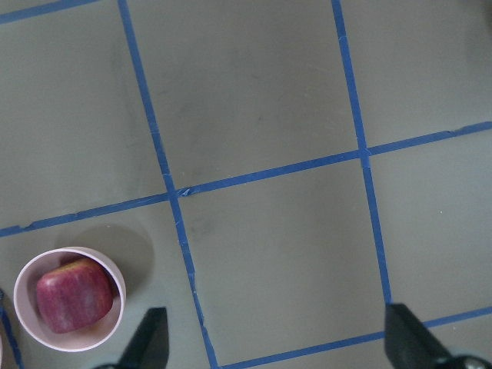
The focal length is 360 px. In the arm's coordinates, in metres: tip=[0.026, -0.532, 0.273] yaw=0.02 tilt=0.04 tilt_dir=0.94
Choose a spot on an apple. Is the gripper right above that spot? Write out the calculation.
Apple: at (74, 296)
Spot straight below the gripper: (254, 217)
Error right in the picture ~ -0.193 m
Error up in the picture ~ -0.069 m
Picture right, in the arm's axes = (cos(yaw), sin(yaw)) = (cos(0.02), sin(0.02)) = (1.000, 0.020)
Picture up, in the arm's axes = (-sin(yaw), cos(yaw)) = (-0.020, 1.000)
Move = error right * picture right + error up * picture up = -0.193 * (1.000, 0.020) + (-0.069) * (-0.020, 1.000) = (-0.192, -0.073) m
Goal = tip + move = (0.026, -0.532) + (-0.192, -0.073) = (-0.166, -0.605) m
Length of the move = sqrt((-0.192)**2 + (-0.073)**2) = 0.205 m
Lined up (within 0.02 m)? 0.205 >= 0.02, so no
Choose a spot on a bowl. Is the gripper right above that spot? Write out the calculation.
Bowl: at (84, 338)
Spot straight below the gripper: (254, 217)
Error right in the picture ~ -0.197 m
Error up in the picture ~ -0.128 m
Picture right, in the arm's axes = (cos(yaw), sin(yaw)) = (cos(0.02), sin(0.02)) = (1.000, 0.020)
Picture up, in the arm's axes = (-sin(yaw), cos(yaw)) = (-0.020, 1.000)
Move = error right * picture right + error up * picture up = -0.197 * (1.000, 0.020) + (-0.128) * (-0.020, 1.000) = (-0.194, -0.132) m
Goal = tip + move = (0.026, -0.532) + (-0.194, -0.132) = (-0.168, -0.664) m
Length of the move = sqrt((-0.194)**2 + (-0.132)**2) = 0.235 m
Lined up (within 0.02 m)? 0.235 >= 0.02, so no
